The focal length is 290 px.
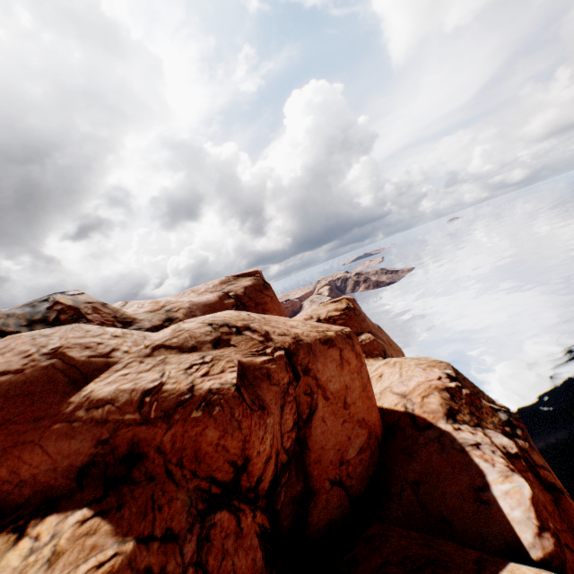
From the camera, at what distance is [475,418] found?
18281 mm

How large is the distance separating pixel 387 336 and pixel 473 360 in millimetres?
17030

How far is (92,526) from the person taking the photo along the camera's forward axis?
7.85 m

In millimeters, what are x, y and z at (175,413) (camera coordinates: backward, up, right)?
(-10320, -4531, -4015)

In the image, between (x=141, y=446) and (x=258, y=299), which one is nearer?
(x=141, y=446)

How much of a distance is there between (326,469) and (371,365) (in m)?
17.1

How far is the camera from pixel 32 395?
409 inches

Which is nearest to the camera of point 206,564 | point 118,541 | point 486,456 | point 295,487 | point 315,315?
point 118,541

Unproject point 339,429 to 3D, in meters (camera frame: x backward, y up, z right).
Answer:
(-16.17, -8.01, 2.96)

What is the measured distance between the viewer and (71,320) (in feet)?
49.1

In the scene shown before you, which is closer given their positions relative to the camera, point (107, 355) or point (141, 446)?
point (141, 446)

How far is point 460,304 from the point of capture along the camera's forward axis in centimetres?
7638

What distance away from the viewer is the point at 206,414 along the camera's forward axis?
10312 millimetres

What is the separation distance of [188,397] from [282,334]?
23.4 ft

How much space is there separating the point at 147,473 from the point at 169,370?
12.2 feet

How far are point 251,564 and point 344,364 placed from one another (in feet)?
35.9

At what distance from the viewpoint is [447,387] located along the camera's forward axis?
20047mm

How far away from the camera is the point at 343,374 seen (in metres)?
17.9

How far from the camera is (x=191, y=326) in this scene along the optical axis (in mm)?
15359

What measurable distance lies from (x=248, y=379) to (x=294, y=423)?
10.0 feet

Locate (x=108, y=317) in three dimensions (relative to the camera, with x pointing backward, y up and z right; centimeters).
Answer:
(-1630, -171, -1016)

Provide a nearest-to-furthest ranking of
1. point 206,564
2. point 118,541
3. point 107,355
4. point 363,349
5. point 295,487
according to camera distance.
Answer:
1. point 118,541
2. point 206,564
3. point 107,355
4. point 295,487
5. point 363,349

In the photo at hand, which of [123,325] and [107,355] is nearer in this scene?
[107,355]
